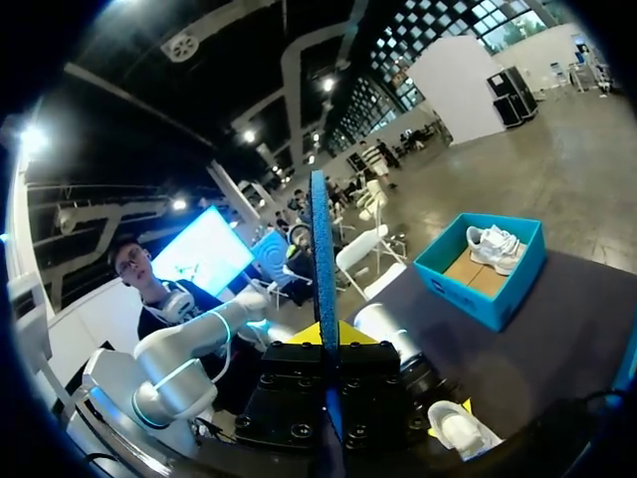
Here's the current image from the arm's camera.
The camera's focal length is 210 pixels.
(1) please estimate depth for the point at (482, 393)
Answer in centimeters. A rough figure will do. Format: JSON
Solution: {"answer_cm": 29}
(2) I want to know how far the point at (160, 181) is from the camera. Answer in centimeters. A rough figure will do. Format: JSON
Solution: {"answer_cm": 441}
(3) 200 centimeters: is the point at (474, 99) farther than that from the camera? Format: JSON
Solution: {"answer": true}
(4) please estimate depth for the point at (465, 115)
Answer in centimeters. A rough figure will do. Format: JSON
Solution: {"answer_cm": 390}
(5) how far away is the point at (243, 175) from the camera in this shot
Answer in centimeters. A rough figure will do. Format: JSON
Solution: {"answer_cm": 628}
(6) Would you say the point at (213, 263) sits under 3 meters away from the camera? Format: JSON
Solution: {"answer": true}
